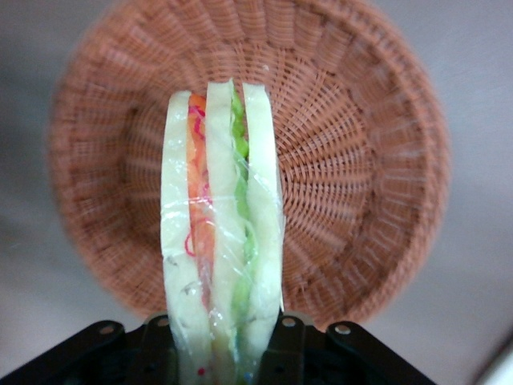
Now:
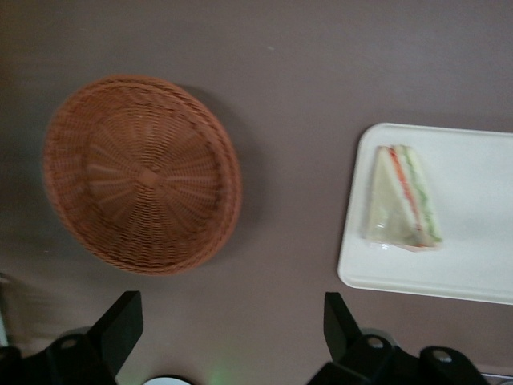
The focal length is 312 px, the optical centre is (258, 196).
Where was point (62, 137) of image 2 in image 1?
[109, 64]
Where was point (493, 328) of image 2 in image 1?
out of view
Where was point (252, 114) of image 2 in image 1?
[469, 126]
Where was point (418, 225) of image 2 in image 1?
out of view
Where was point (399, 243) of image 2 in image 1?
out of view
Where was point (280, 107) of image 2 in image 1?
out of view
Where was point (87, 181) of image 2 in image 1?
[125, 157]
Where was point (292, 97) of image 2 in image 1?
out of view
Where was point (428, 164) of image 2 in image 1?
out of view
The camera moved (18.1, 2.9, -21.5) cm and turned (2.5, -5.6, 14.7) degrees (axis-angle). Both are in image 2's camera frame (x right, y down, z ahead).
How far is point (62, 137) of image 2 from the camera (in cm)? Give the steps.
Same point in image 1: (109, 64)
Lens distortion: small
Corrected for the turn = (109, 64) rotated by (-2.5, 5.6, -14.7) degrees = (122, 121)
Shift in x = 122 - 62 = 60 px
Pixels from centre = 122 - 258 = -136 px
Depth = (focal length * move right - pixels from centre * move ahead) / shift = (312 * 18.1 - (-136) * (-21.5)) / 60 = (5647.2 - 2924) / 60 = 2723.2 / 60 = 45.4 cm
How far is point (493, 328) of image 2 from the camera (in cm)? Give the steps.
Same point in image 1: out of view, so can't triangulate
Estimated depth ~ 51.7 cm
